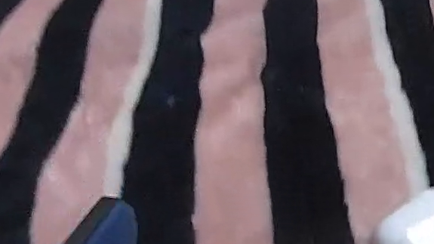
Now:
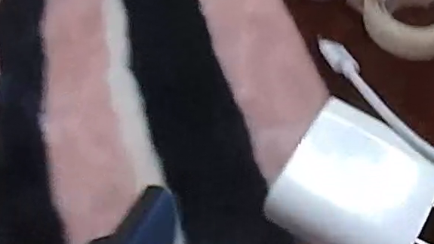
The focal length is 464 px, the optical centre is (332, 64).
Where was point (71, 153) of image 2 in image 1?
[354, 136]
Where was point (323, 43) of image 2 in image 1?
out of view
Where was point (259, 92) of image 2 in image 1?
out of view
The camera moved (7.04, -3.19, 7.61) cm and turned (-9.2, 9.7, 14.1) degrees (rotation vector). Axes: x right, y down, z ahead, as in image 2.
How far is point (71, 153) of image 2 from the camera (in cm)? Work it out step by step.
Match in image 1: (354, 136)
Lens distortion: too large to triangulate
Estimated depth ≈ 14.5 cm
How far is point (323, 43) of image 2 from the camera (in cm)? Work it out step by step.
Match in image 1: out of view, so can't triangulate
Estimated depth ≈ 17.3 cm
